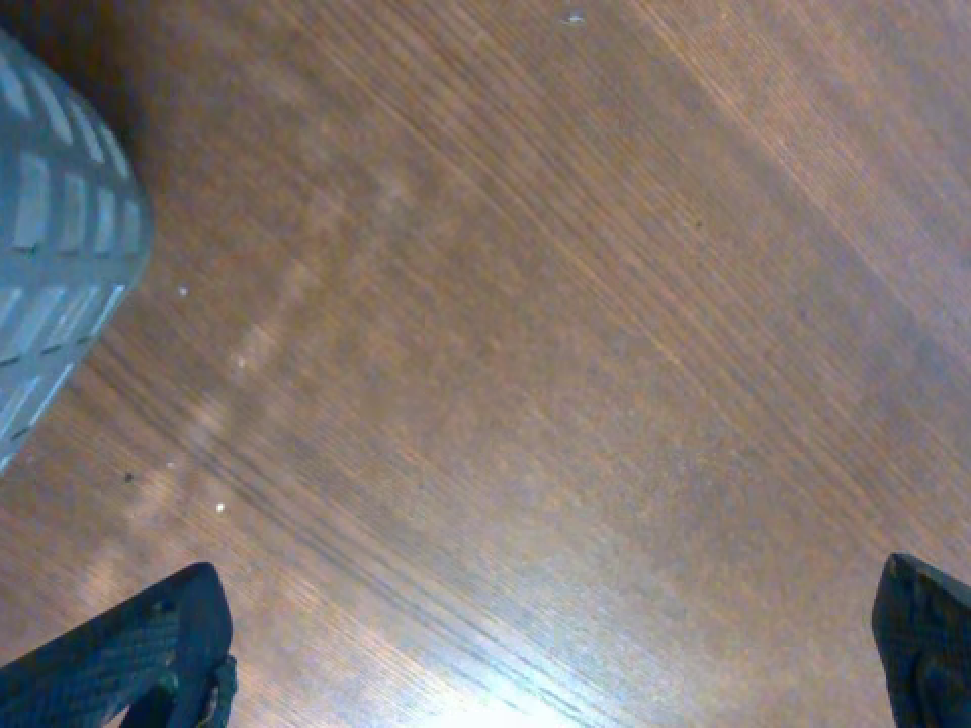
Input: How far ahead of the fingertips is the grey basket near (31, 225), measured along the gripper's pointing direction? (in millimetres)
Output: 75 millimetres
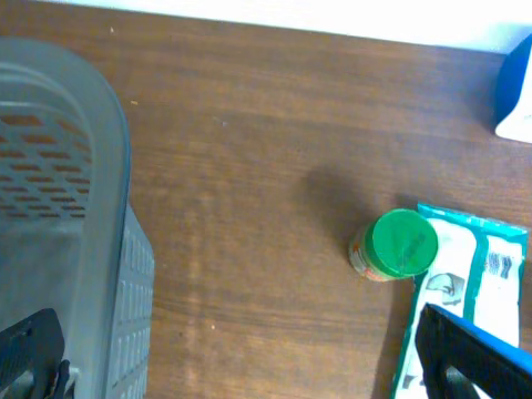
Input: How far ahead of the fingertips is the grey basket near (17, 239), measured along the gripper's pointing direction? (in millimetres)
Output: 280 millimetres
